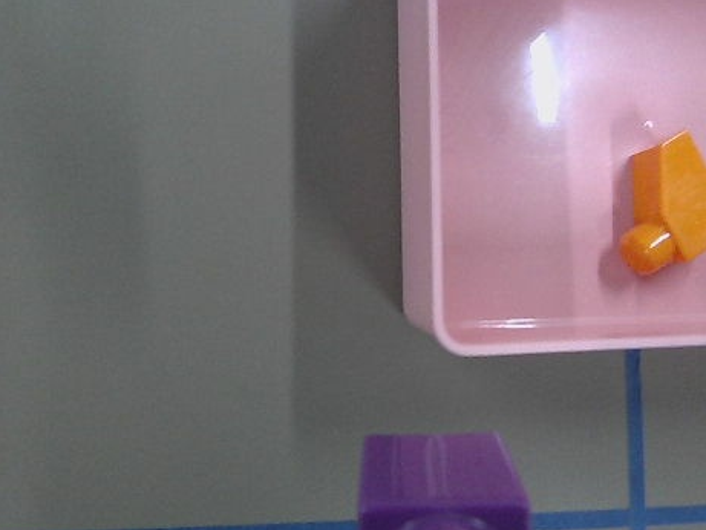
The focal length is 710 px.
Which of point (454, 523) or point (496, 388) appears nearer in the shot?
point (454, 523)

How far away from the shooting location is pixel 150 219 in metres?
0.362

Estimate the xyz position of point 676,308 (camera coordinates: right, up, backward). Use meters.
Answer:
(0.182, -0.025, -0.394)

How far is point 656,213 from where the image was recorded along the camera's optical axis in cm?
37.6

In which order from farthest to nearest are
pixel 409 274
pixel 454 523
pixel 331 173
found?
pixel 331 173, pixel 409 274, pixel 454 523

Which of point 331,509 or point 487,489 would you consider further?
point 331,509

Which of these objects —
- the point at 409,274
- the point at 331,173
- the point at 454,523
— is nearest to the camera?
the point at 454,523

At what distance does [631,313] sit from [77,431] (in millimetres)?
294

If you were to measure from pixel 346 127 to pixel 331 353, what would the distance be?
11.9 cm

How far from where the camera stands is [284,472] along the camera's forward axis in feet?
1.193

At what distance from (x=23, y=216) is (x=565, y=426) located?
11.77 inches

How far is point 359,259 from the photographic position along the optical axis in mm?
375

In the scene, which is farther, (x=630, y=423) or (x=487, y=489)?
(x=630, y=423)

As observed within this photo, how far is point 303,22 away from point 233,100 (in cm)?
5.8

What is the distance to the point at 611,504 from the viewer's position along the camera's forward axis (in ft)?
1.267

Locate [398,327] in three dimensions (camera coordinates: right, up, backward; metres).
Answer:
(0.024, -0.033, -0.376)

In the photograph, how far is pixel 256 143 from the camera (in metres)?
0.371

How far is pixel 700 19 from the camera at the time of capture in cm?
40.6

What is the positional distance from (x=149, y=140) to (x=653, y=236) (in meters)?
0.267

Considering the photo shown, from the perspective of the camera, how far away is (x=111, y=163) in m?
0.360

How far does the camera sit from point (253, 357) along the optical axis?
0.365 metres

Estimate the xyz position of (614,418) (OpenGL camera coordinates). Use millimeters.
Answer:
(145, -85, -389)

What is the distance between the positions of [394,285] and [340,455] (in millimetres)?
91
